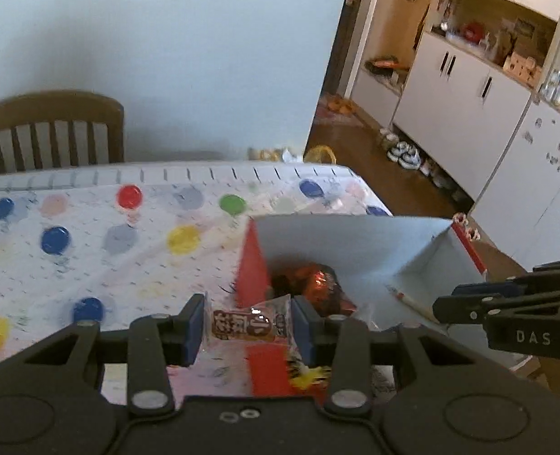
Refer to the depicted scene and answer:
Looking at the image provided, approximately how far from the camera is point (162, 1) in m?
0.813

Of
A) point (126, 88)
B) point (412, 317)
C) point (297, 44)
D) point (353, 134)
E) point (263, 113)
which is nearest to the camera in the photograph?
point (412, 317)

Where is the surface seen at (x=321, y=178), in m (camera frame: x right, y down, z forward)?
(0.074, -0.086, 0.588)

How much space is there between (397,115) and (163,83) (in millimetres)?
1931

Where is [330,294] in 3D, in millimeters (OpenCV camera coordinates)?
(51, 66, 331)

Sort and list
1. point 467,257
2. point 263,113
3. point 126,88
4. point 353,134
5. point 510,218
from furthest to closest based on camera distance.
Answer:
1. point 353,134
2. point 510,218
3. point 263,113
4. point 126,88
5. point 467,257

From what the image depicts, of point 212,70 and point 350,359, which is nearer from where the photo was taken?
point 350,359

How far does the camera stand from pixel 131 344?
81 millimetres

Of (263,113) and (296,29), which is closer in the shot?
(296,29)

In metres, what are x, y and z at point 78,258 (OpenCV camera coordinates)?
(-0.247, 0.039, 0.362)

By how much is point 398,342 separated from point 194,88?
3.766 feet

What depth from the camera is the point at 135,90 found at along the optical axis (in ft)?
3.244

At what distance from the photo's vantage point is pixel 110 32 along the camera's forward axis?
2.690 ft

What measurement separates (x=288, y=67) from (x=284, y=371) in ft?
3.736

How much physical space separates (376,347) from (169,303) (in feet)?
0.984

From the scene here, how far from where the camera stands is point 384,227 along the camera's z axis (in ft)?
1.267

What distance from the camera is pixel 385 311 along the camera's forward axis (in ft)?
1.338

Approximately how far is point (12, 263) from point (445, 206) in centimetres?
229.2

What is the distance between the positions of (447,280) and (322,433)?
42.1cm

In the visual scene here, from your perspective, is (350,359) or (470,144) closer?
(350,359)

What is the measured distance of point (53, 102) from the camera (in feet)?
1.993

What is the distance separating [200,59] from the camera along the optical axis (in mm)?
999

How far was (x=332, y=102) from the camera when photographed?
282.2 cm
